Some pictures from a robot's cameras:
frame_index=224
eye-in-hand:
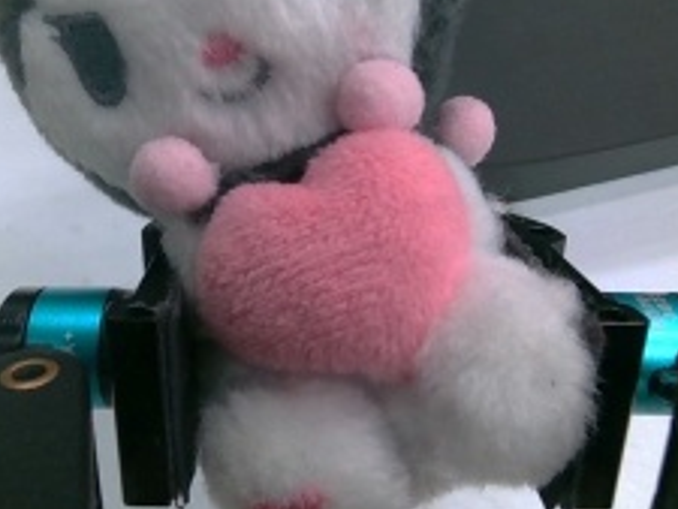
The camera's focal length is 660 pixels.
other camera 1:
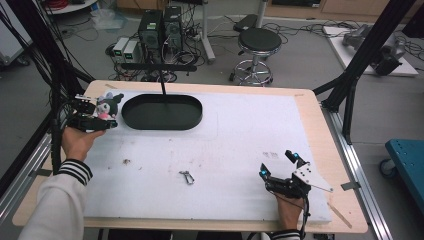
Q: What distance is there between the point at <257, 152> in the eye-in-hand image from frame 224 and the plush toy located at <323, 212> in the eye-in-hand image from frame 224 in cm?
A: 1.5 cm
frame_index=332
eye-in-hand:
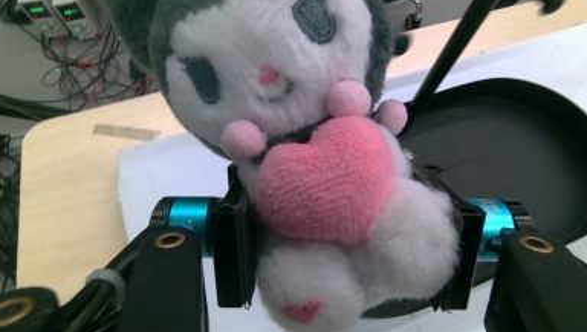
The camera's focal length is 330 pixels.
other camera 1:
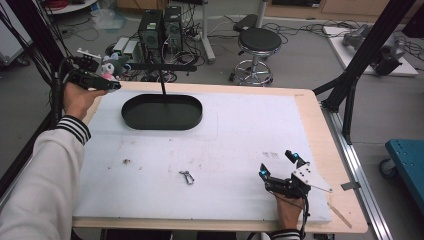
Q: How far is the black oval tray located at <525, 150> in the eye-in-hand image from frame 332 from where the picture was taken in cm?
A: 30.5 cm
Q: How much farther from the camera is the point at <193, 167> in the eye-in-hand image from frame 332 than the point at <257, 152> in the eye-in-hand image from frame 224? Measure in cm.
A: 21.7 cm
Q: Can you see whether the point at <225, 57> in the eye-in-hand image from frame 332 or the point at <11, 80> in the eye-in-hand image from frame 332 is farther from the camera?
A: The point at <11, 80> in the eye-in-hand image from frame 332
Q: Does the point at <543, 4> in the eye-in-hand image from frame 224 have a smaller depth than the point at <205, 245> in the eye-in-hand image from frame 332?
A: No
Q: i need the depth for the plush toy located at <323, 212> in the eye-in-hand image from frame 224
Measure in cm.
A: 7.4 cm
